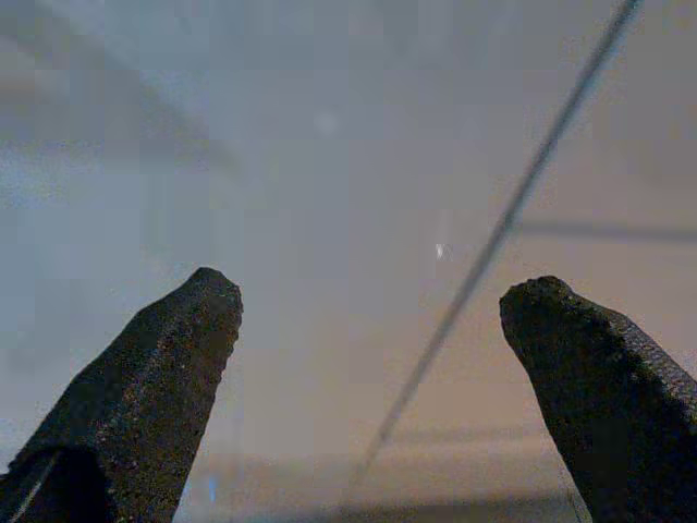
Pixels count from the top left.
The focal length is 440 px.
Say the depth of the spot at (x=589, y=341). Give it in m. Number only.
0.07
How far is the spot at (x=210, y=305) from me, looking through this camera? Give it in m. Number only.
0.09
What's the distance to the spot at (x=120, y=378) from the camera position? Give it in m. Number only.
0.06
Work out how far the spot at (x=134, y=401) is from the camera's viewpoint. Give it in m. Number only.
0.06
Let me know the depth of the spot at (x=590, y=415). Give it in m. Number only.
0.07
How far do you reckon the spot at (x=210, y=305) is from the spot at (x=589, y=341)? Give it in m. Number only.
0.07
Depth estimate for the spot at (x=616, y=406), please. Give it in m. Number only.
0.07
